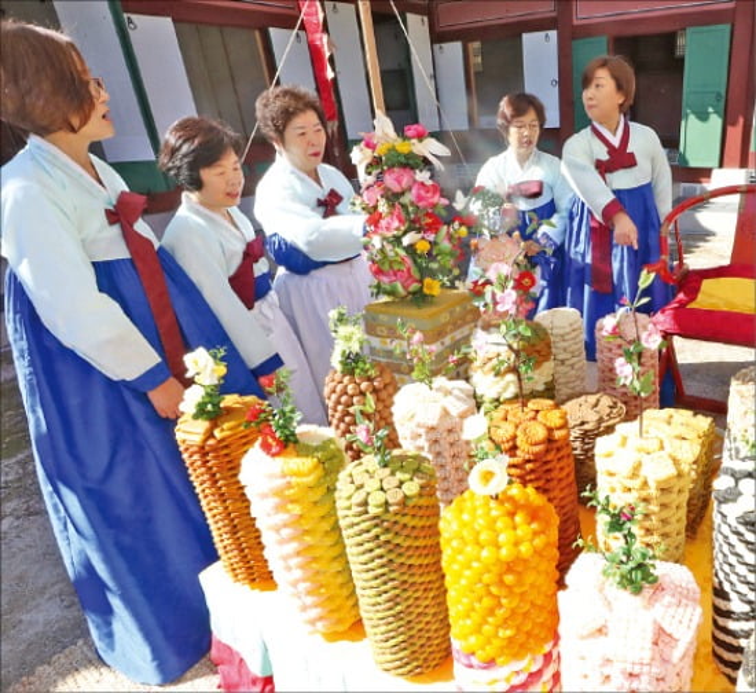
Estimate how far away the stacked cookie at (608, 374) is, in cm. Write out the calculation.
Opposite edges: (627, 314), (631, 419)
Real size ~ 22.4 cm
Size in the image = sqrt((631 - 627)**2 + (419 - 314)**2) = 105 px
Focal length ~ 590 px
Depth = focal length * real size / size in the image = 590 * 22.4 / 105 = 125.9 cm
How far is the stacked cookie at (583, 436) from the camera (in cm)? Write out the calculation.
Opposite edges: (575, 397), (592, 485)
Real size ~ 16.4 cm
Size in the image = sqrt((592 - 575)**2 + (485 - 397)**2) = 90 px
Depth = focal length * real size / size in the image = 590 * 16.4 / 90 = 107.5 cm
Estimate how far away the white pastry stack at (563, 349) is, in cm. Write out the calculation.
Opposite edges: (555, 308), (578, 396)
Real size ~ 19.6 cm
Size in the image = sqrt((578 - 555)**2 + (396 - 308)**2) = 91 px
Depth = focal length * real size / size in the image = 590 * 19.6 / 91 = 127.1 cm
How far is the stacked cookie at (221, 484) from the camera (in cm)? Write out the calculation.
Opposite edges: (228, 395), (241, 584)
Real size ~ 34.7 cm
Size in the image = sqrt((241 - 228)**2 + (584 - 395)**2) = 189 px
Depth = focal length * real size / size in the image = 590 * 34.7 / 189 = 108.3 cm
